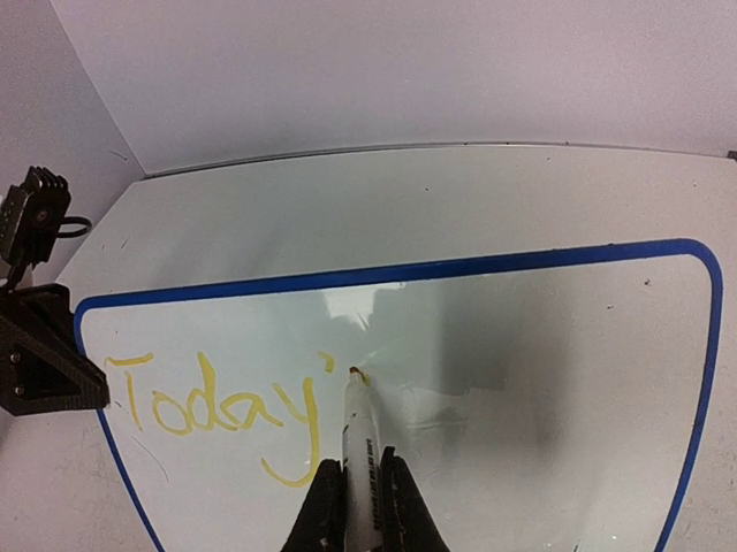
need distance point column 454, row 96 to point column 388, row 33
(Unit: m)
Roughly 0.129 meters
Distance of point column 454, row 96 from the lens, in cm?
Roughly 51.7 centimeters
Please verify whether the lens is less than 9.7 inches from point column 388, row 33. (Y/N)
N
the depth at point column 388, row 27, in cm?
Roughly 46.1 centimeters
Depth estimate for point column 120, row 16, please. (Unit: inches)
Roughly 20.1 inches
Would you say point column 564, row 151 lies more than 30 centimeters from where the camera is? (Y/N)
Y
